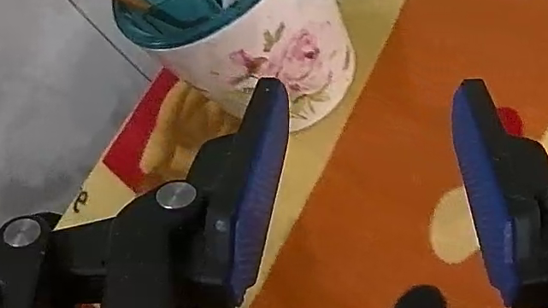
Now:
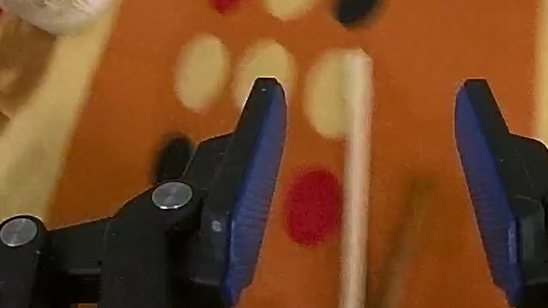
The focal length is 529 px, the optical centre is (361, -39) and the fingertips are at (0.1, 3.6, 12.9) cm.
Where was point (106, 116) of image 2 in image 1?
[328, 243]
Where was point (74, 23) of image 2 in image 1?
[292, 128]
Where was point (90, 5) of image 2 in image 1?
[315, 114]
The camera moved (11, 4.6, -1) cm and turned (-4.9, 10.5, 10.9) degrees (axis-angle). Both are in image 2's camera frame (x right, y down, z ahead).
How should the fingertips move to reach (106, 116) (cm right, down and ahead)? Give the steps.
Match in image 1: (328, 243)
Lens distortion: too large to triangulate
Depth ≈ 27.0 cm
Right of the camera ≈ -14.7 cm
Down from the camera ≈ 8.9 cm
Offset = (right, down, depth) - fingertips = (-14.7, 8.9, 27.0) - (0.1, 3.6, 12.9) = (-14.8, 5.3, 14.1) cm
Is that point where the fingertips would close? no
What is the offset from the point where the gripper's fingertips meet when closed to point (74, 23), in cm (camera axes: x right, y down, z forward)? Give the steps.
Match in image 1: (292, 128)
Lens distortion: too large to triangulate
Depth ≈ 31.5 cm
Right of the camera ≈ -19.2 cm
Down from the camera ≈ 4.1 cm
Offset = (right, down, depth) - fingertips = (-19.2, 4.1, 31.5) - (0.1, 3.6, 12.9) = (-19.3, 0.5, 18.6) cm
Is that point where the fingertips would close? no
